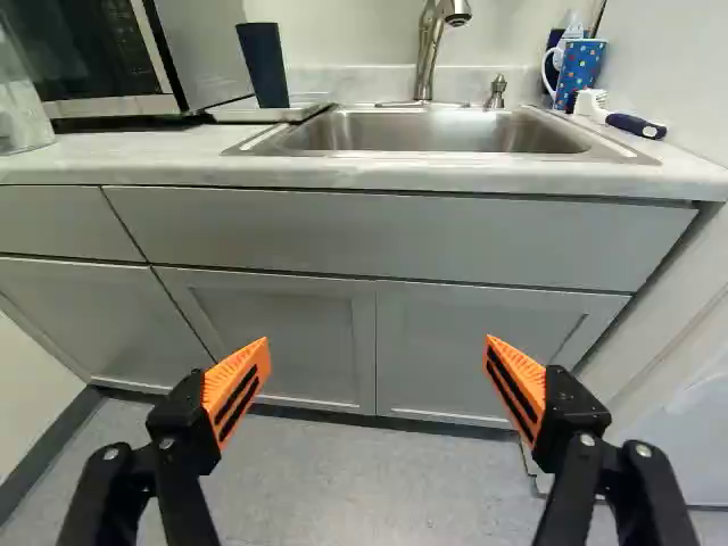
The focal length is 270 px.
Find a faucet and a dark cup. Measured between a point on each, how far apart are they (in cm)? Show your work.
Faucet: pixel (438, 19), depth ≈ 64.5 cm
Dark cup: pixel (258, 39), depth ≈ 56.1 cm
Offset in the image plane ≈ 41.5 cm
Depth offset = 64.5 − 56.1 = 8.4 cm
Distance = √(offset in the image plane² + depth offset²) = √(41.5² + 8.4²) = 42.3 cm
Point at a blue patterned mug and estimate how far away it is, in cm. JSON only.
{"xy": [582, 61], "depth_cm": 62.2}
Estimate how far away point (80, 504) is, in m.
0.083
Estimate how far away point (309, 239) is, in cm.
46.5
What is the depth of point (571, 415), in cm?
10.7
